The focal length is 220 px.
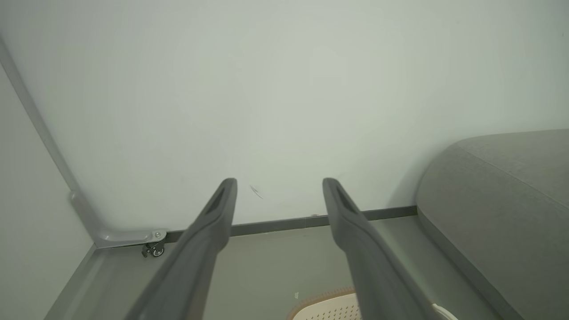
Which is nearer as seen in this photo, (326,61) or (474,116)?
(326,61)

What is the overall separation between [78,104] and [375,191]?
83.9cm

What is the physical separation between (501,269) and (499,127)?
43.9 centimetres

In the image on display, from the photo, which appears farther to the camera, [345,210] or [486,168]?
[486,168]

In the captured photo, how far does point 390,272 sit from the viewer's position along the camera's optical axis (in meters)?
0.060

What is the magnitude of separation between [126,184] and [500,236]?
891mm

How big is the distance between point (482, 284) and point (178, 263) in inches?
27.01

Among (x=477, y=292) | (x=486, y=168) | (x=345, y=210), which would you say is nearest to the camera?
(x=345, y=210)

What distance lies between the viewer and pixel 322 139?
0.590 meters

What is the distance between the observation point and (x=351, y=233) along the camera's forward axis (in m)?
0.076

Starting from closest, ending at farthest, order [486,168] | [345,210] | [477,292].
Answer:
[345,210] → [486,168] → [477,292]

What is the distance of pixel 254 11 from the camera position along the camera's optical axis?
437 millimetres

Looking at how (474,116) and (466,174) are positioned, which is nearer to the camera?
(466,174)

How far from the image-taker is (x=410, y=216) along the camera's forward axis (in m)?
0.763

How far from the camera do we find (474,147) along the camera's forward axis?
0.505 m

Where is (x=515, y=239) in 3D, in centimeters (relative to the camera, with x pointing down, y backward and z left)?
(16.2, -38.2, -44.2)

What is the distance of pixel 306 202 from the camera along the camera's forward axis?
27.18 inches

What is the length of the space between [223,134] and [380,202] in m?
0.557

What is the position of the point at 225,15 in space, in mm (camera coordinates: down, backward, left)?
(-285, -436, 118)

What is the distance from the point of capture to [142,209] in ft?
2.059

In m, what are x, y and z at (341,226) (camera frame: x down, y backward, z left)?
(0.028, -0.082, -0.022)

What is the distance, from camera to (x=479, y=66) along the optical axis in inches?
20.81

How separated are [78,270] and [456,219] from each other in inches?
37.65
